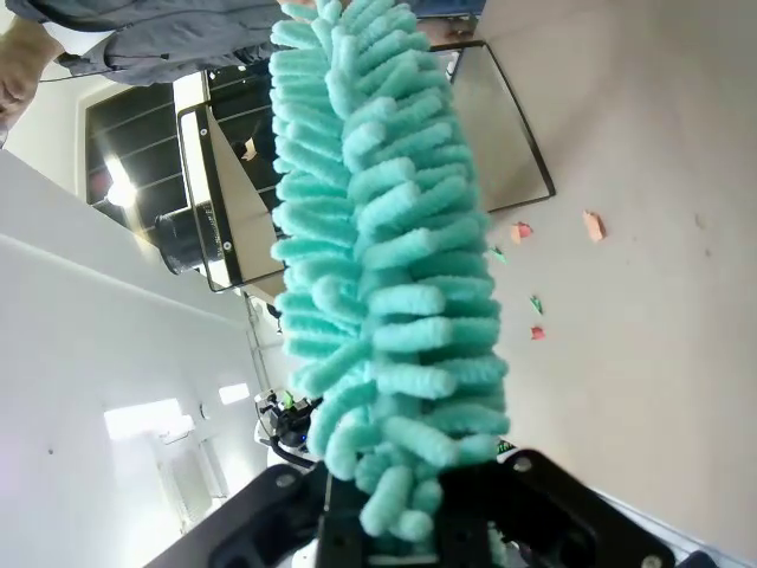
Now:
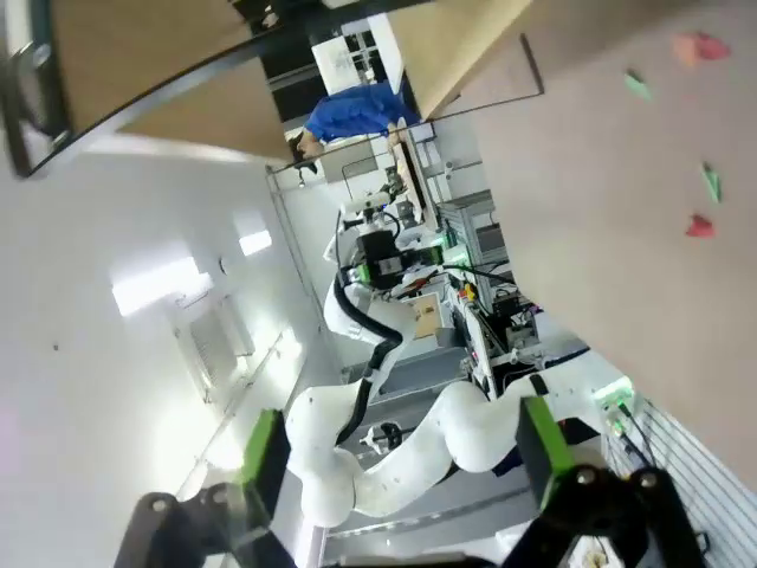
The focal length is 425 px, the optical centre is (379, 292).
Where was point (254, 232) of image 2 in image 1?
[234, 383]
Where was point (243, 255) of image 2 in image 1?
[221, 403]
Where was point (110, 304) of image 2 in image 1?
[101, 427]
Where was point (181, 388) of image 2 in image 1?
[160, 516]
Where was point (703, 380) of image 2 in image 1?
[564, 432]
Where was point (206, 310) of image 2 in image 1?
[186, 450]
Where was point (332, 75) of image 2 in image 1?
hidden
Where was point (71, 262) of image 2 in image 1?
[71, 380]
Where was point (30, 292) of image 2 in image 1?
[33, 397]
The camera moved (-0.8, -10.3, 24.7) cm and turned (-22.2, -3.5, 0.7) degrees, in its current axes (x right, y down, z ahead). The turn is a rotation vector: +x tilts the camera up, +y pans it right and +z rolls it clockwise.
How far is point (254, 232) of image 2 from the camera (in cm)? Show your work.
Same point in image 1: (234, 383)
Lens distortion: too large to triangulate
Depth by eye ≈ 427.5 cm
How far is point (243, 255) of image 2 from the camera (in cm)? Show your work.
Same point in image 1: (221, 403)
Lens distortion: too large to triangulate
Depth by eye ≈ 382.8 cm
